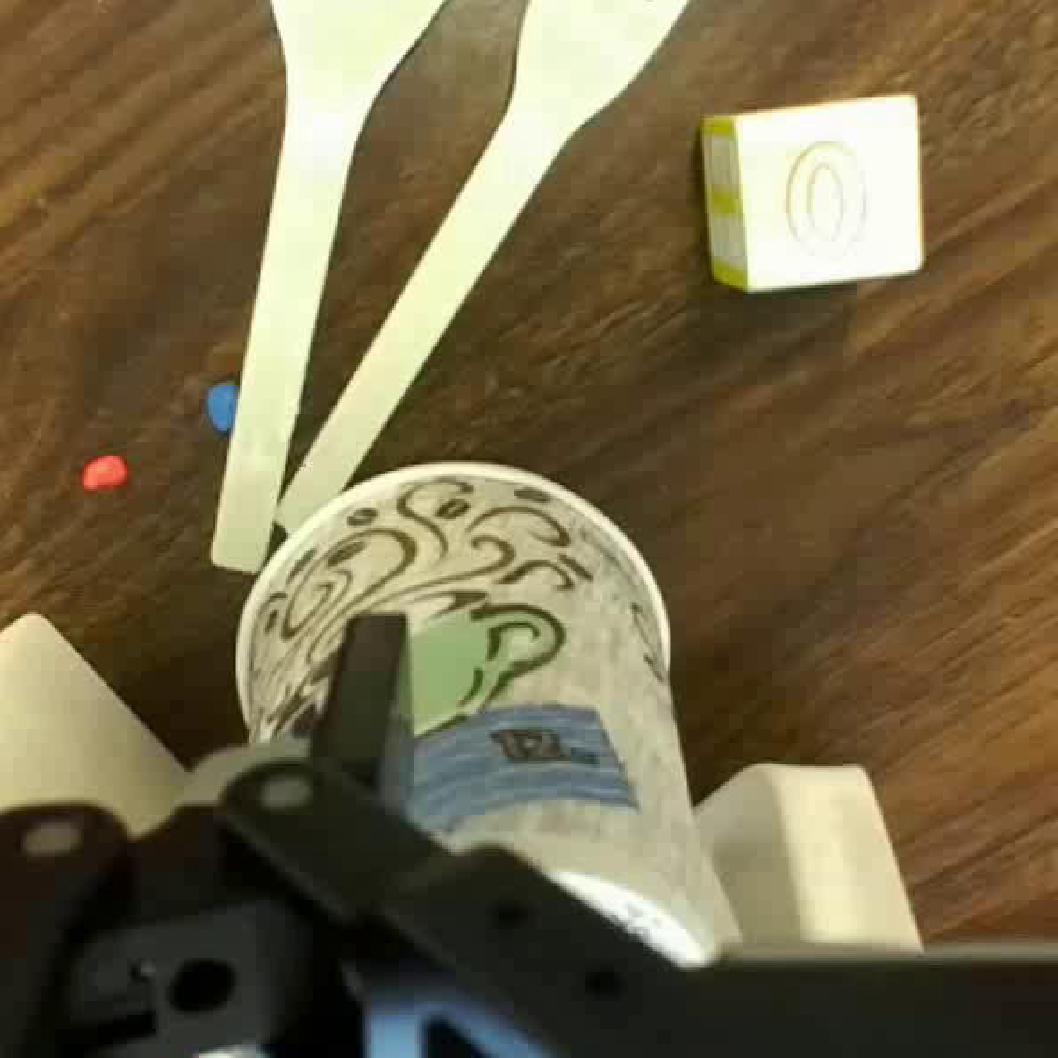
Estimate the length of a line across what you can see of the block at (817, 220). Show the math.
True size ~ 2.9 cm
Edge pixels: (805, 106), (825, 285)
Apparent size = sqrt((825 - 805)**2 + (285 - 106)**2) = 180 px
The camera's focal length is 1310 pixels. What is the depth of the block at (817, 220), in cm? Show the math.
Depth = focal length * true size / apparent size = 1310 * 2.9 / 180 = 21.1 cm
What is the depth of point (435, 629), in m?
0.204
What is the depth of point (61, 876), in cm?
10.3
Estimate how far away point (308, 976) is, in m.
0.115
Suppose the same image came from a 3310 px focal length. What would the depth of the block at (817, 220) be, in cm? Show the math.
Depth = focal length * true size / apparent size = 3310 * 2.9 / 180 = 53.3 cm
